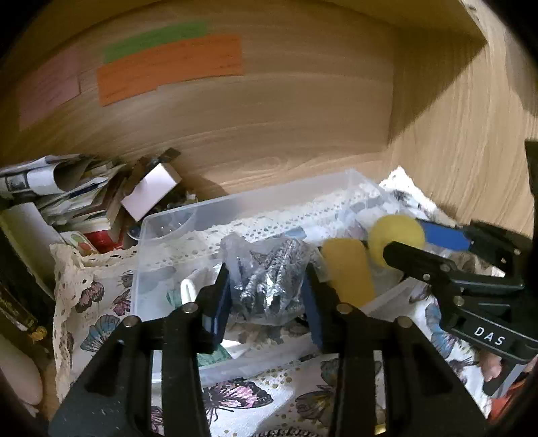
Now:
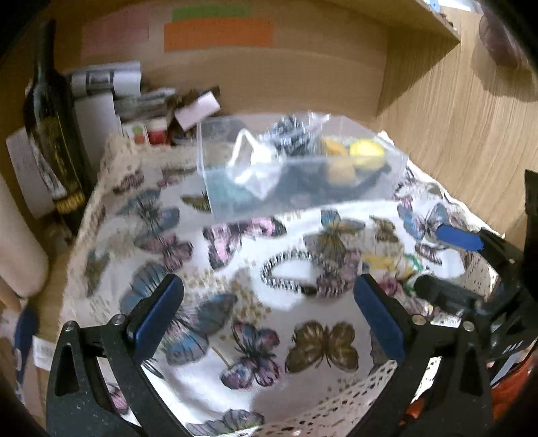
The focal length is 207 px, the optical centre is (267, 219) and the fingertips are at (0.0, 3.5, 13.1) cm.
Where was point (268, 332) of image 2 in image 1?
out of view
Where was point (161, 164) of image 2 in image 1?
[118, 273]
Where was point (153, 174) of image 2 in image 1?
[113, 284]
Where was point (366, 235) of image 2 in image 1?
[380, 380]
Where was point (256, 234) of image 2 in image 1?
[234, 406]
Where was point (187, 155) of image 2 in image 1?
[145, 258]
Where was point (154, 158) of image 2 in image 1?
[106, 269]
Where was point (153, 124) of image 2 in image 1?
[94, 226]
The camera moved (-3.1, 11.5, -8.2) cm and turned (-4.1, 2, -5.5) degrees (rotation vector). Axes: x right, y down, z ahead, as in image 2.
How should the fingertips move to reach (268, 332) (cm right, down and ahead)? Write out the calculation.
Match in image 1: out of view, so can't triangulate
Estimated depth ≈ 13.4 cm
Right of the camera ≈ 0.1 cm
Down from the camera ≈ 8.1 cm
Offset = (right, down, depth) - fingertips = (0.1, 8.1, 13.4) - (0.0, 3.5, 13.1) = (0.1, 4.6, 0.3) cm
If I closed now, would that point be between the fingertips? no
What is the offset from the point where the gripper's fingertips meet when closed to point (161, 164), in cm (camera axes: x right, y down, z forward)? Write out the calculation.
Match in image 1: (118, 273)
Lens distortion: too large to triangulate
Estimated depth ≈ 27.6 cm
Right of the camera ≈ -16.0 cm
Down from the camera ≈ -8.4 cm
Offset = (right, down, depth) - fingertips = (-16.0, -8.4, 27.6) - (0.0, 3.5, 13.1) = (-16.0, -11.9, 14.5) cm
If I closed now, would that point be between the fingertips? no
